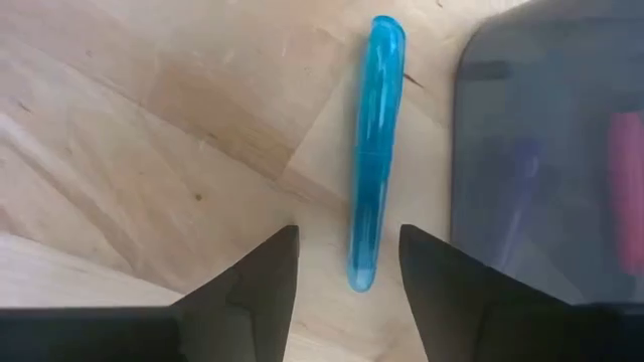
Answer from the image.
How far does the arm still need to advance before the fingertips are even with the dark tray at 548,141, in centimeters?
approx. 1.7 cm
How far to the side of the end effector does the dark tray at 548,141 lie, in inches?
2.8 in right
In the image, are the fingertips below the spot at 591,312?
no
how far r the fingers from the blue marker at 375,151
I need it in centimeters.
approx. 3.0 cm
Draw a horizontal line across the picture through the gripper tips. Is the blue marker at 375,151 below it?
no
